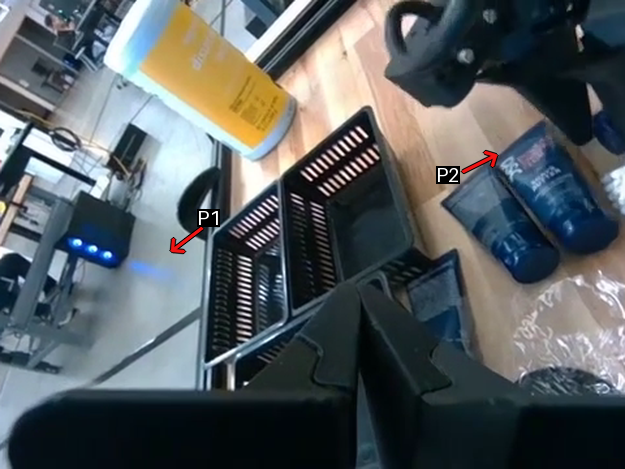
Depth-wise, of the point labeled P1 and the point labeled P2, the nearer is the point labeled P2.
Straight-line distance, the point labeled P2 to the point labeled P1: 288.5 cm.
